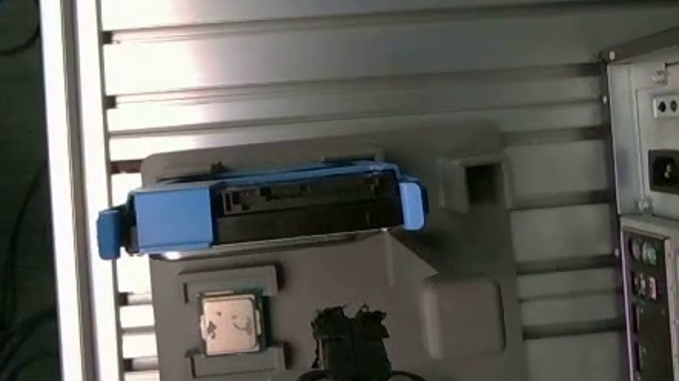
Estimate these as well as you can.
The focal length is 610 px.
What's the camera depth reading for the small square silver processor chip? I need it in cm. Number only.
34.6
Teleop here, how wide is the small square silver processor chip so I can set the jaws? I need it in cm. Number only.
3.4
